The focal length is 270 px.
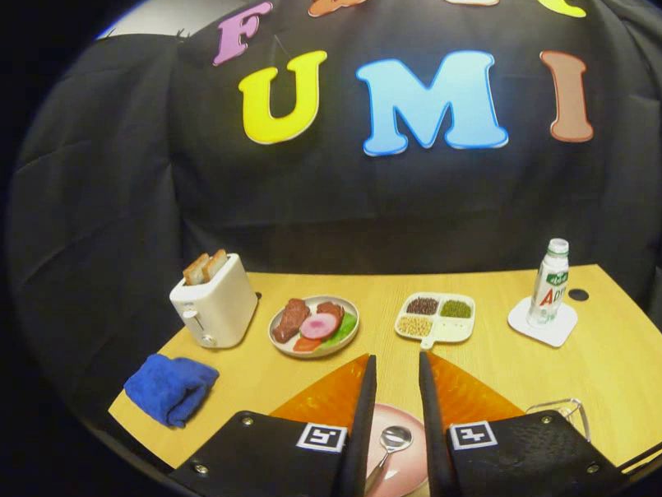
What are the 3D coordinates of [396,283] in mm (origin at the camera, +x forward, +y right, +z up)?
(706, 175, -109)

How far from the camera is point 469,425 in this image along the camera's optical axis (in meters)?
0.059

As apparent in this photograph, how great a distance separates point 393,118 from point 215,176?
0.601 metres

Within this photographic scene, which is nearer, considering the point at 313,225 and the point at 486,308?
the point at 486,308

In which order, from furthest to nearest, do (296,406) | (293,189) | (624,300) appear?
(293,189) → (624,300) → (296,406)

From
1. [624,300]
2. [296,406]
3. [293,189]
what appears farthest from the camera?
[293,189]

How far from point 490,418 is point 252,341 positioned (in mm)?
578

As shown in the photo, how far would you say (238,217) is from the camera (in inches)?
33.95

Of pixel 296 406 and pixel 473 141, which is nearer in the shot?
pixel 296 406

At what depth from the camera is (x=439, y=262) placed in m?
0.694

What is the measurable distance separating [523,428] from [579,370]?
1.410 feet

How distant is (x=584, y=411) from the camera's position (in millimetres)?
178

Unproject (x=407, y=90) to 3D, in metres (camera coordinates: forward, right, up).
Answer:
(0.526, 0.156, 0.440)

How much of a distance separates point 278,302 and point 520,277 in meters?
0.667

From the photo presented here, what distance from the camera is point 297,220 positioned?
78.8 cm

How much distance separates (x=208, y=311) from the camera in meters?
0.494

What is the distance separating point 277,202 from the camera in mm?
786

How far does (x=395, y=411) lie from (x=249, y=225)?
73.8 cm

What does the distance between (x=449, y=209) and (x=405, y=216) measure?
0.115 m

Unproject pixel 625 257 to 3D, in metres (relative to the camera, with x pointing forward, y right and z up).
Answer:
(0.452, 0.887, -0.035)

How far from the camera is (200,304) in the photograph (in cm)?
48.6

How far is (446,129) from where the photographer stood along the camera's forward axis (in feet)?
1.769

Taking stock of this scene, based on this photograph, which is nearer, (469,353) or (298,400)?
(298,400)
